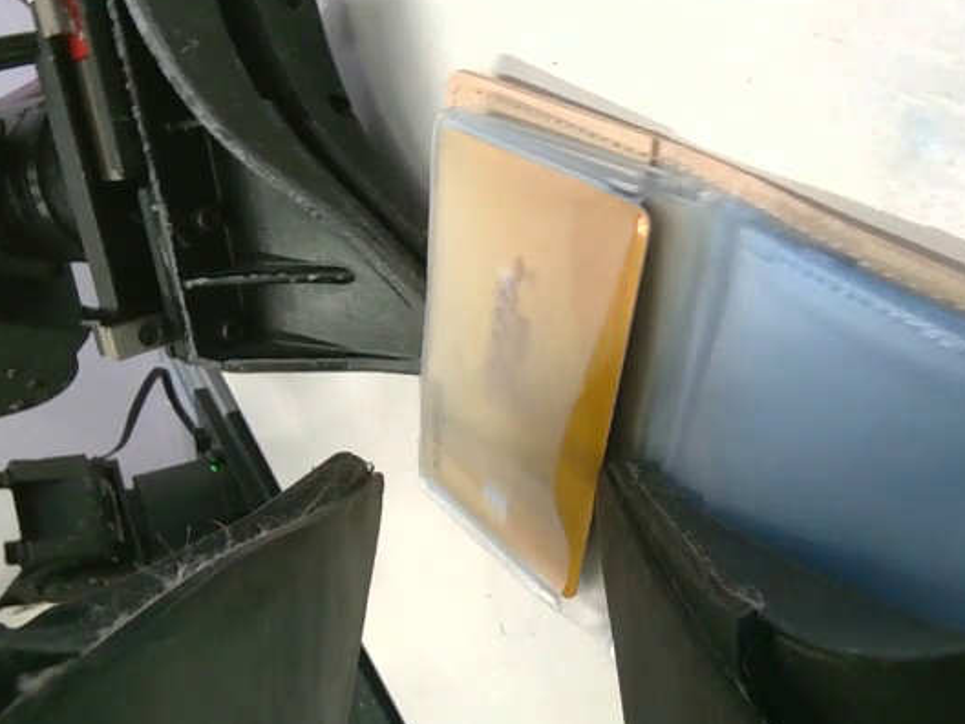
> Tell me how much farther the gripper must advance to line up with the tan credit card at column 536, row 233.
approx. 29 millimetres
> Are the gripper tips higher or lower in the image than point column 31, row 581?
higher
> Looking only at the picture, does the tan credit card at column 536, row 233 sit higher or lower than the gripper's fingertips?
higher
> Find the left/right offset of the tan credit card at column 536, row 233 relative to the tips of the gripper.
9 millimetres to the right
